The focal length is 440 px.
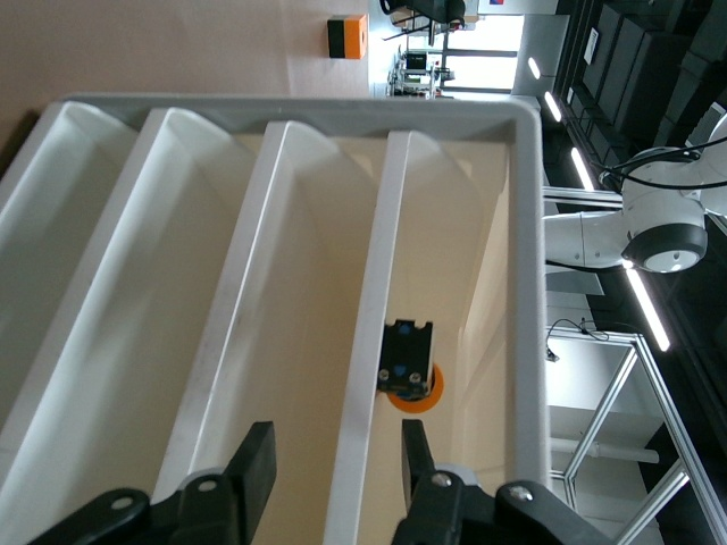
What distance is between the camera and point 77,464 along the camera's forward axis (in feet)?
0.66

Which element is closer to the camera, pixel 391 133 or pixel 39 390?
pixel 39 390

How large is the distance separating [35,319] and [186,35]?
0.29 metres

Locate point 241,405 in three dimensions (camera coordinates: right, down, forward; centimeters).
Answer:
(-6.0, 6.1, 21.0)

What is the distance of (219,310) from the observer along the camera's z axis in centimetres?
19.3

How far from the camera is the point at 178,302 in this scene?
26.3 cm

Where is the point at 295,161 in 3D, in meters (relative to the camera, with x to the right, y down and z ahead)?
(-0.040, -0.066, 0.249)

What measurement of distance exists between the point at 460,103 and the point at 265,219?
0.12m

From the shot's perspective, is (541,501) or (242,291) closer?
(541,501)

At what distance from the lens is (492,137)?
22.9 centimetres

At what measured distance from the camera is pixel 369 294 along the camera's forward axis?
194 mm

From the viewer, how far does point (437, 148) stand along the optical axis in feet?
0.78

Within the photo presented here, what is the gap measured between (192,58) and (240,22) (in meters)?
0.12

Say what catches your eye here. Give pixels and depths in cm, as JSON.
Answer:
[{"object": "orange-capped button", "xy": [407, 366], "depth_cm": 21.4}]

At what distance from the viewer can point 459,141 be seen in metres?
0.23

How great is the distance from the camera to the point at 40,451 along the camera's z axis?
0.18 metres

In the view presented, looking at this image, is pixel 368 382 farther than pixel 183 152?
No

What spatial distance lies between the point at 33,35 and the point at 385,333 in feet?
0.86
